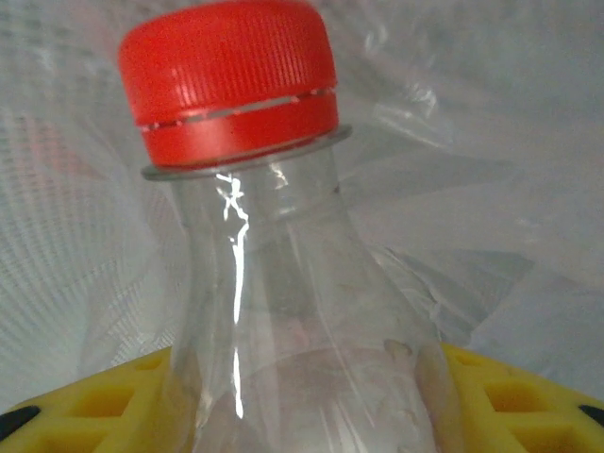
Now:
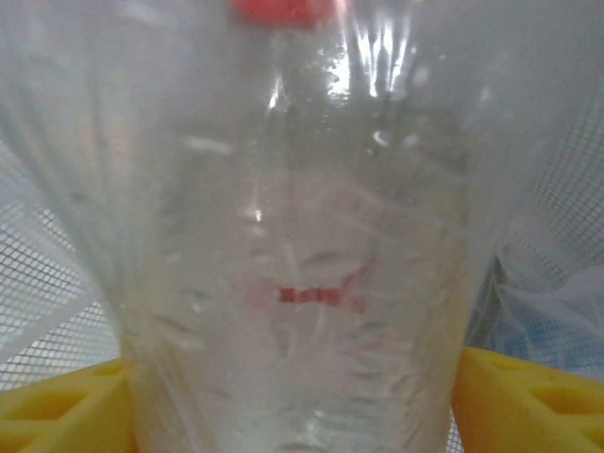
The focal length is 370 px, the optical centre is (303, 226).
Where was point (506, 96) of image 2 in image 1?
[414, 222]
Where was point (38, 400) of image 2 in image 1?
on the gripper
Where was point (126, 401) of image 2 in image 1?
on the gripper
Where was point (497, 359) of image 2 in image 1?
on the gripper
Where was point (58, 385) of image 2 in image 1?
on the gripper
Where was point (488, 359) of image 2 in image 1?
on the gripper
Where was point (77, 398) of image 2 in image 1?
on the gripper
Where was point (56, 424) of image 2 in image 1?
on the gripper
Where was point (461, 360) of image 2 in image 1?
on the gripper
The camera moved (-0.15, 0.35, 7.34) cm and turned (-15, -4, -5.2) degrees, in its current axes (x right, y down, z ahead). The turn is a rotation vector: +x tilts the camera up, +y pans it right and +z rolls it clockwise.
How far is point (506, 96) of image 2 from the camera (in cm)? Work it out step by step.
Same point in image 1: (414, 222)
Lens distortion: small
With the camera's turn undone = (414, 222) rotated by (15, 4, 5.2) degrees = (452, 133)
Parallax in x = 452 - 506 = -54 px
Pixels from centre = 452 - 303 = 149 px
Depth = (focal length · move right - pixels from centre · move ahead) / parallax = (370 · (-0.15) - 149 · 7.34) / (-54) = (-55.5 - 1093.66) / (-54) = -1149.16 / (-54) = 21.3 cm
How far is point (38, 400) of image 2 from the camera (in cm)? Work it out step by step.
Same point in image 1: it moves with the camera, so can't triangulate
Estimated depth ≈ 7.0 cm
